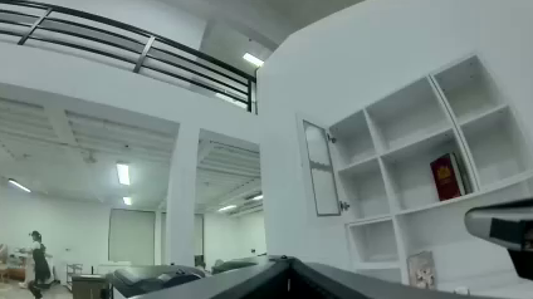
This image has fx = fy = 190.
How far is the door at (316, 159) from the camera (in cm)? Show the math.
Real size ≈ 57.8 cm
Edge pixels: (310, 120), (327, 217)
Size in the image = √((327 − 310)² + (217 − 120)²) = 98 px
Depth = focal length × real size / size in the image = 190 × 57.8 / 98 = 112.1 cm
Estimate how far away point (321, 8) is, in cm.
362.7
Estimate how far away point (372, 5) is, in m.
1.382
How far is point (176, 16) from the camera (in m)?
2.502
